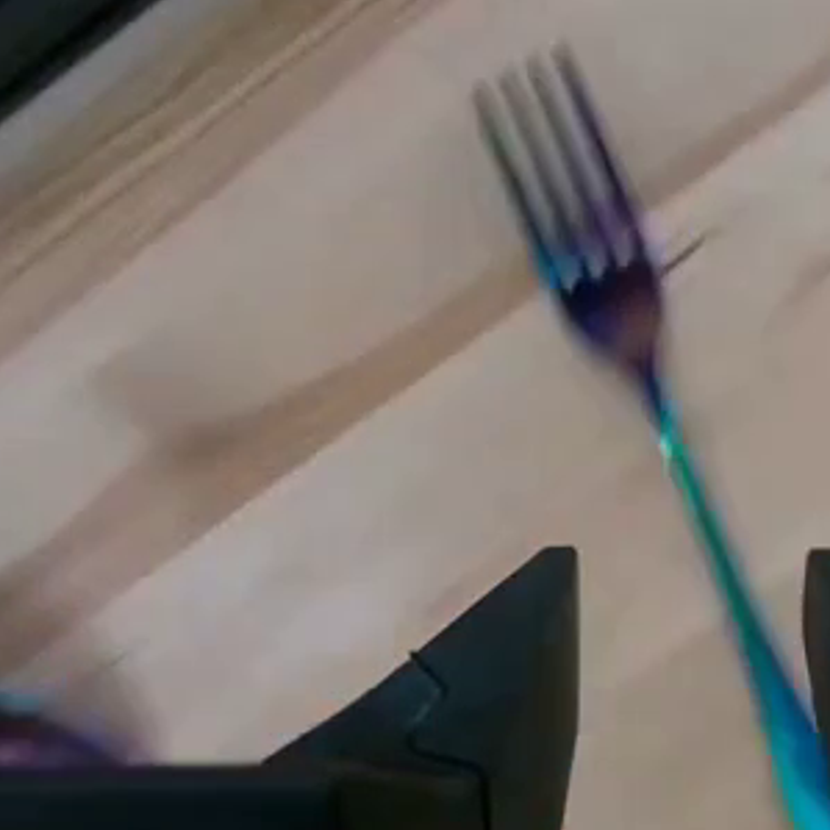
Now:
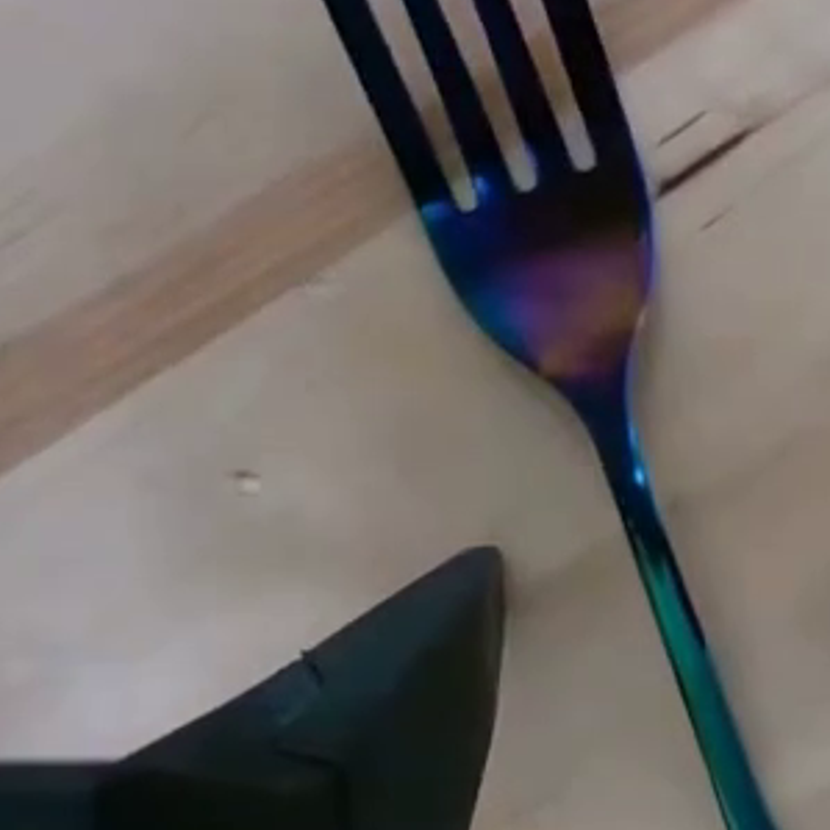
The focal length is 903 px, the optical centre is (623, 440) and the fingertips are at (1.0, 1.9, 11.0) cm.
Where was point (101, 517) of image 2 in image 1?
[389, 462]
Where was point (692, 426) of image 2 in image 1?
[692, 390]
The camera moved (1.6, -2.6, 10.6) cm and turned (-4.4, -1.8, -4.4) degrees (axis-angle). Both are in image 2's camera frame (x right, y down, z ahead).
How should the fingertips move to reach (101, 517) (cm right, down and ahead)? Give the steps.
In image 1: (389, 462)
Lens distortion: small
Corrected for the turn = (389, 462) rotated by (4.4, 1.8, 4.4) degrees = (420, 376)
Shift in x = 420 − 101 = 319 px
Pixels from centre = 420 − 623 = -203 px
Depth = (focal length × move right − pixels from centre × move ahead) ÷ shift = (903 × 1.6 − (-203) × 10.6) ÷ 319 = (1444.8 − (-2151.8)) ÷ 319 = 3596.6 ÷ 319 = 11.3 cm
Right of the camera = (x − centre x) × depth ÷ focal length = (101 − 623) × 11.3 ÷ 903 = -6.5 cm
Down from the camera = (y − centre y) × depth ÷ focal length = (517 − 440) × 11.3 ÷ 903 = 1.0 cm
From the fingertips = (right, down, depth) − fingertips = (-6.5, 1.0, 11.3) − (1.0, 1.9, 11.0) = (-7.5, -0.9, 0.3) cm
Between the fingers? no
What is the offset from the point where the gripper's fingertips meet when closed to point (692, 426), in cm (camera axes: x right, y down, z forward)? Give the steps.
In image 1: (692, 390)
Lens distortion: small
Corrected for the turn = (692, 390) rotated by (4.4, 1.8, 4.4) degrees = (728, 326)
Shift in y = 326 − 426 = -100 px
Pixels from centre = 326 − 440 = -114 px
Depth = (focal length × move down − pixels from centre × move ahead) ÷ shift = (903 × (-2.6) − (-114) × 10.6) ÷ (-100) = (-2347.8 − (-1208.4)) ÷ (-100) = -1139.4 ÷ (-100) = 11.4 cm
Right of the camera = (x − centre x) × depth ÷ focal length = (692 − 623) × 11.4 ÷ 903 = 0.9 cm
Down from the camera = (y − centre y) × depth ÷ focal length = (426 − 440) × 11.4 ÷ 903 = -0.2 cm
From the fingertips = (right, down, depth) − fingertips = (0.9, -0.2, 11.4) − (1.0, 1.9, 11.0) = (-0.1, -2.1, 0.4) cm
Between the fingers? no
